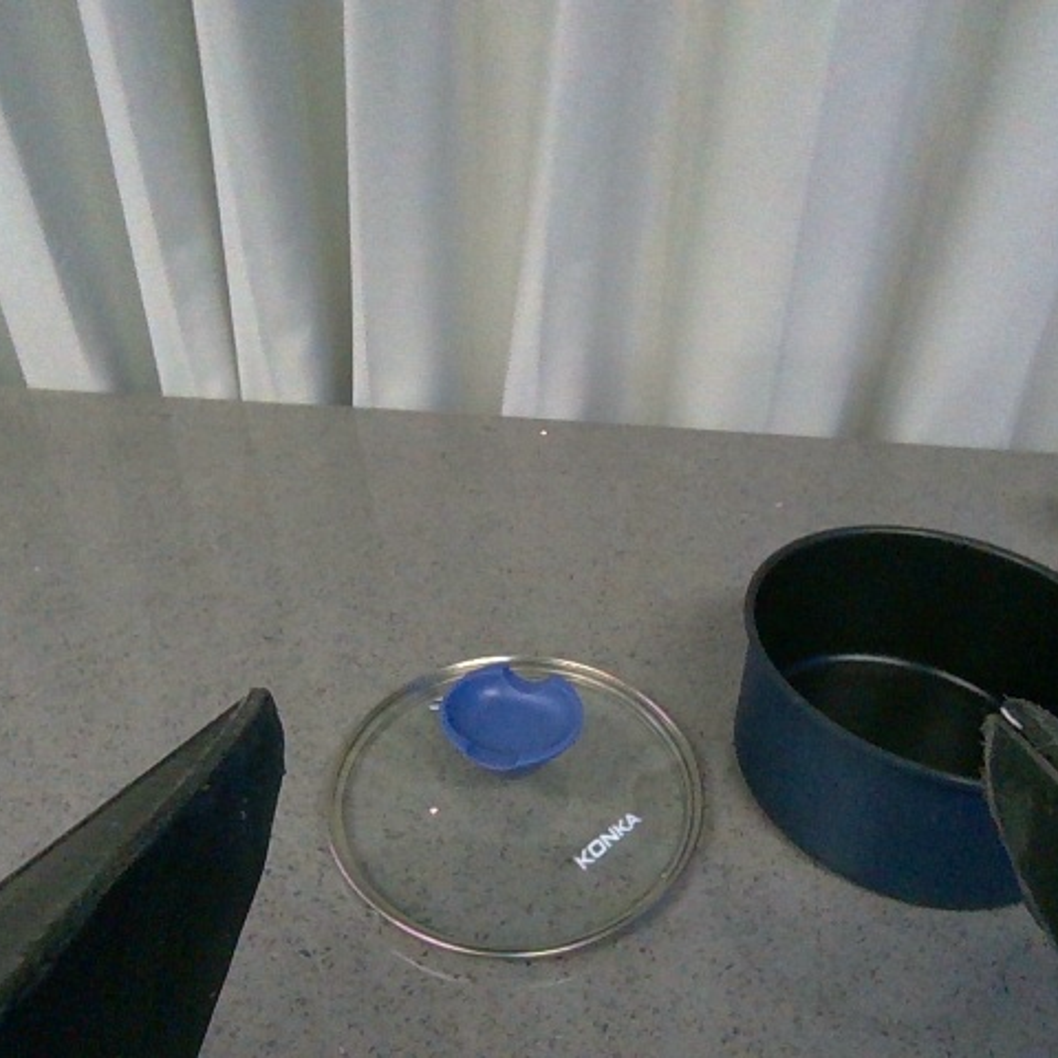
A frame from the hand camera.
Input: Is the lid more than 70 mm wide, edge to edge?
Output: yes
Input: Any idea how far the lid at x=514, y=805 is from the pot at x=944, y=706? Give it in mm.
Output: 229
